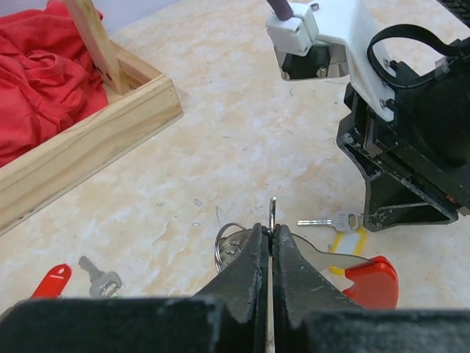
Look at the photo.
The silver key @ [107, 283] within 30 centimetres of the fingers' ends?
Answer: Yes
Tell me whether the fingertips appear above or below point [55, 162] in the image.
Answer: Below
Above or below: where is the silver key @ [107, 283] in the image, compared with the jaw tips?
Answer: Below
